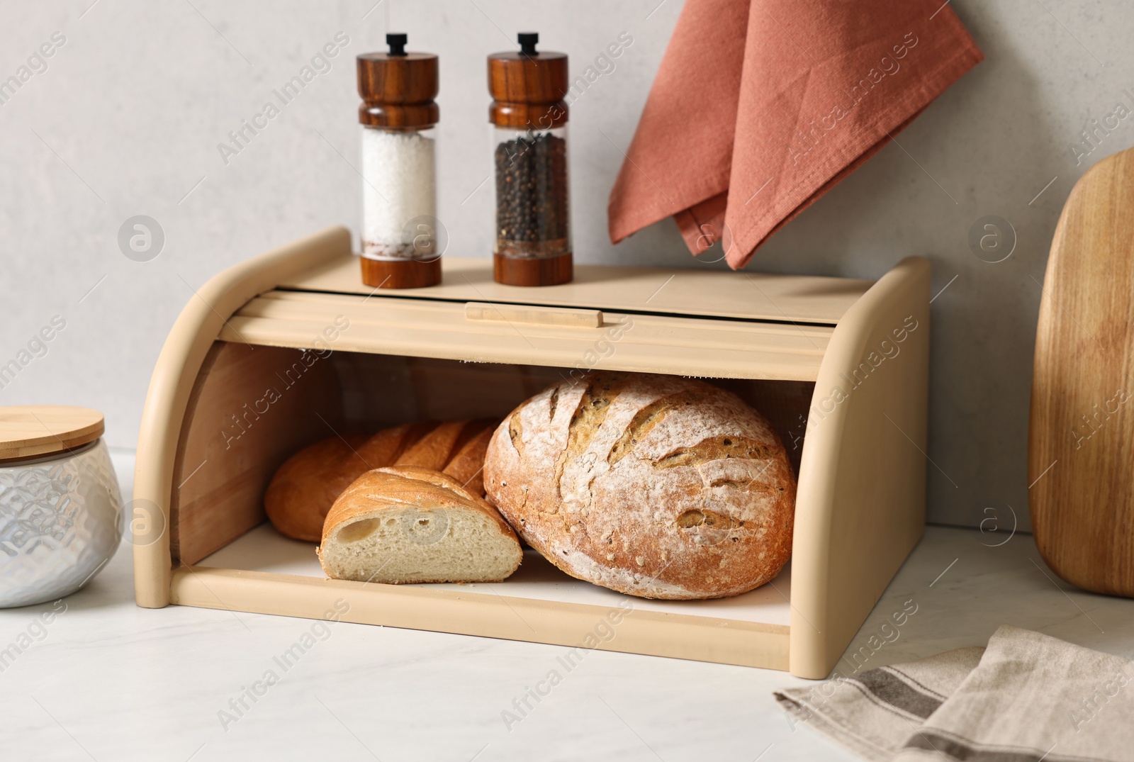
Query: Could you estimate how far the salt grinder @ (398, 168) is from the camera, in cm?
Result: approx. 101.7 cm
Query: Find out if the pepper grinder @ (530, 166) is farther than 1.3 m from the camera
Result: no
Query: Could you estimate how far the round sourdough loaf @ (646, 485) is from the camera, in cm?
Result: approx. 93.3 cm
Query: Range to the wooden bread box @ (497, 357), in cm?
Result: approx. 94.8 cm
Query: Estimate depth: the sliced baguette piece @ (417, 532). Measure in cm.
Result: approx. 97.1 cm
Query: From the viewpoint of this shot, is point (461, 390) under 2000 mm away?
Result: yes
